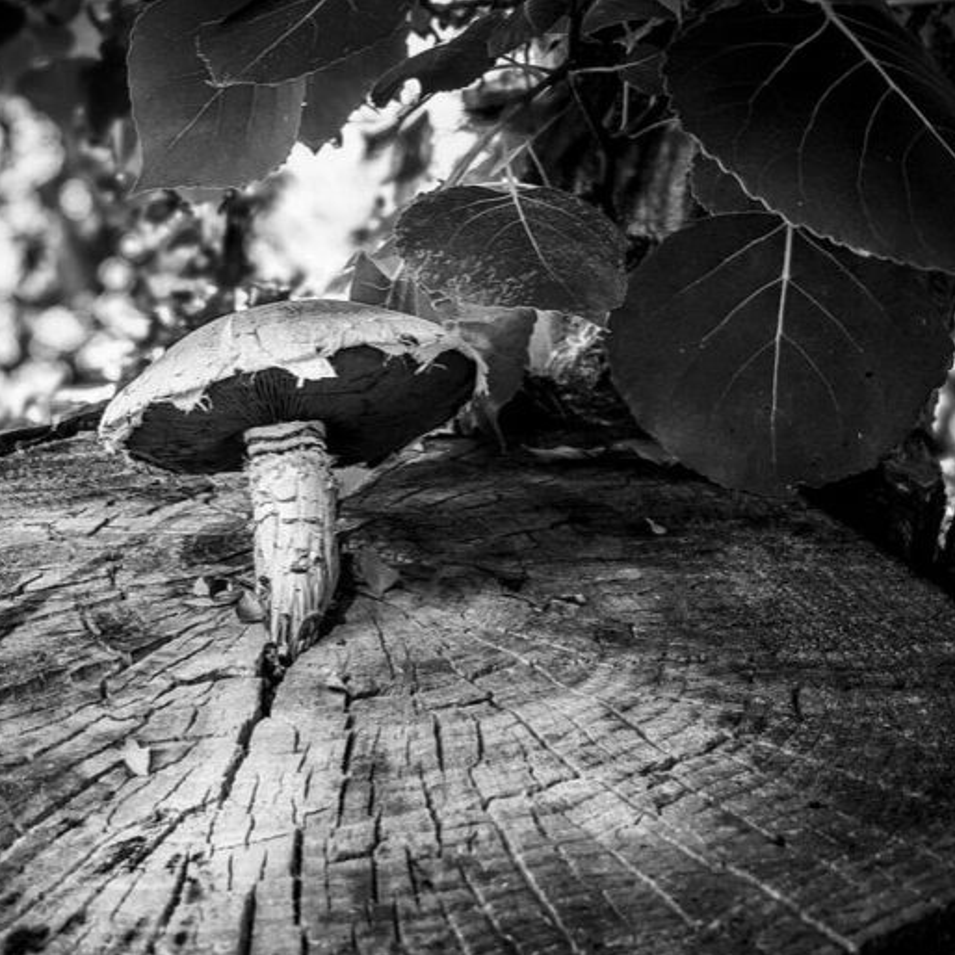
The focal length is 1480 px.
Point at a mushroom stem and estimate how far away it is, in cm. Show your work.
Position in the image: (292, 528)
Edge pixels: (287, 422), (296, 656)
Size in the image = sqrt((296 - 287)**2 + (656 - 422)**2) = 234 px
Physical size ~ 5.7 cm
Distance = focal length * physical size / size in the image = 1480 * 5.7 / 234 = 36.1 cm
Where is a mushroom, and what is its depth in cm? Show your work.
Position in the image: (294, 422)
Edge pixels: (175, 470), (439, 326)
Size in the image = sqrt((439 - 175)**2 + (470 - 326)**2) = 301 px
Physical size ~ 7.3 cm
Distance = focal length * physical size / size in the image = 1480 * 7.3 / 301 = 35.9 cm
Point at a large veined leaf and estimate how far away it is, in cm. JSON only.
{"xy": [863, 140], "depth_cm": 35.0}
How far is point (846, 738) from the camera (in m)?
0.312
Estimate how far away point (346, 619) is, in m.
0.360
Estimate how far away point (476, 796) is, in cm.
29.4
